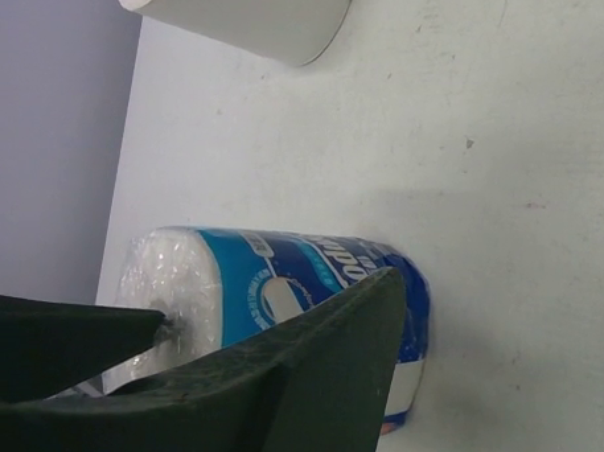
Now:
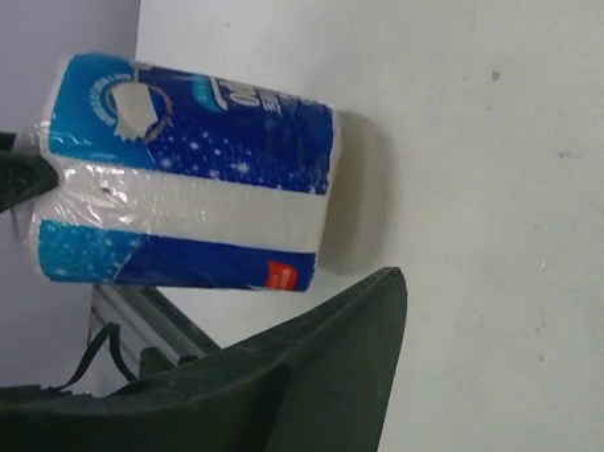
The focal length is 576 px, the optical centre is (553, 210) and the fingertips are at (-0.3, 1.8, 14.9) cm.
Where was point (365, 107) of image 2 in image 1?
[352, 178]
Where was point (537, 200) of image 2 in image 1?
[509, 246]
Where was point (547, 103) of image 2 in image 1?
[515, 164]
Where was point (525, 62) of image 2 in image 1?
[495, 131]
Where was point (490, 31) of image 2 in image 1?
[464, 106]
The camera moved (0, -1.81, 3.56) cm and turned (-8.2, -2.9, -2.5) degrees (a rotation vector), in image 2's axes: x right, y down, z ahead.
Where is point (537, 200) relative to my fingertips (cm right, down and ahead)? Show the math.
Match in image 1: (509, 246)
Lens distortion: small
With the camera's turn undone = (509, 246) rotated by (8.2, 2.9, 2.5) degrees = (539, 162)
Shift in y = 162 − 200 = -38 px
Pixels from centre = 162 − 210 = -48 px
Depth = (focal length × move down − pixels from centre × move ahead) / shift = (576 × (-1.81) − (-48) × 3.56) / (-38) = (-1042.56 − (-170.88)) / (-38) = -871.68 / (-38) = 22.9 cm
Right of the camera = (x − centre x) × depth / focal length = (537 − 553) × 22.9 / 576 = -0.6 cm
Down from the camera = (y − centre y) × depth / focal length = (200 − 210) × 22.9 / 576 = -0.4 cm
From the fingertips = (right, down, depth) − fingertips = (-0.6, -0.4, 22.9) − (-0.3, 1.8, 14.9) = (-0.3, -2.2, 8.0) cm
Between the fingers? no
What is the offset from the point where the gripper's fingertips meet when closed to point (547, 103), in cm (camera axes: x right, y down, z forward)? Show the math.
Match in image 1: (515, 164)
Lens distortion: small
With the camera's turn undone = (515, 164) rotated by (8.2, 2.9, 2.5) degrees = (548, 79)
Shift in y = 79 − 103 = -24 px
Pixels from centre = 79 − 210 = -131 px
Depth = (focal length × move down − pixels from centre × move ahead) / shift = (576 × (-1.81) − (-131) × 3.56) / (-24) = (-1042.56 − (-466.36)) / (-24) = -576.2 / (-24) = 24.0 cm
Right of the camera = (x − centre x) × depth / focal length = (547 − 553) × 24.0 / 576 = -0.2 cm
Down from the camera = (y − centre y) × depth / focal length = (103 − 210) × 24.0 / 576 = -4.5 cm
From the fingertips = (right, down, depth) − fingertips = (-0.2, -4.5, 24.0) − (-0.3, 1.8, 14.9) = (0.1, -6.3, 9.1) cm
Between the fingers? no
